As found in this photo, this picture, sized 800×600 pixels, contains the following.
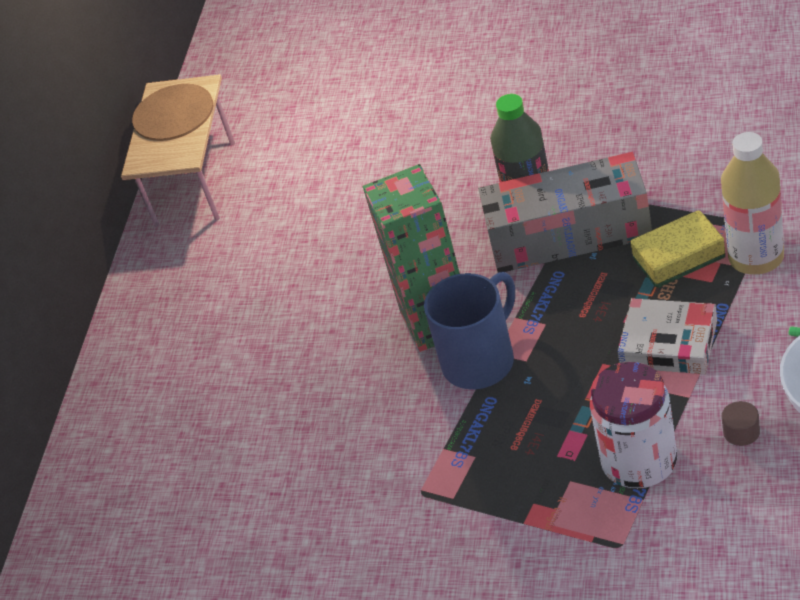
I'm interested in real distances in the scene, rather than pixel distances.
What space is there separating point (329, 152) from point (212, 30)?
0.350 meters

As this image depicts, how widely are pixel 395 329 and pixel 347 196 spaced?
0.793ft

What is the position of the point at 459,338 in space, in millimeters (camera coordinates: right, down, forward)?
(62, 40, 1738)

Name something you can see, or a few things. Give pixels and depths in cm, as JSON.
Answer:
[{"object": "jar", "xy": [633, 425], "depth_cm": 159.2}, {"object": "mug", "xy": [479, 342], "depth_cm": 174.5}]

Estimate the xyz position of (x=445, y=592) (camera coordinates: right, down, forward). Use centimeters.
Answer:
(4.4, 28.3, 162.5)

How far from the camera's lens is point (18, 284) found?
1.816 metres

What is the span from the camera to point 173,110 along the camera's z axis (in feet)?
6.788

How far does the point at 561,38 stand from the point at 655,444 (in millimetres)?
742

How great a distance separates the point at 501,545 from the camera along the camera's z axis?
1649 millimetres

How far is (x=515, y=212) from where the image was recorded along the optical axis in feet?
6.124

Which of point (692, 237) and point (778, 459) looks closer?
point (778, 459)

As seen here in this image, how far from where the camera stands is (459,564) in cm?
164.4

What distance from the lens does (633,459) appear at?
1.622 metres

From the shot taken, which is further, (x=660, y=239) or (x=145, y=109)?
(x=145, y=109)

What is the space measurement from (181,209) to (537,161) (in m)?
0.476

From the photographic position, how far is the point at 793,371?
168.7 cm

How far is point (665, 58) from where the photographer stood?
6.918 feet

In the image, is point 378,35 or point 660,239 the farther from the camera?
point 378,35
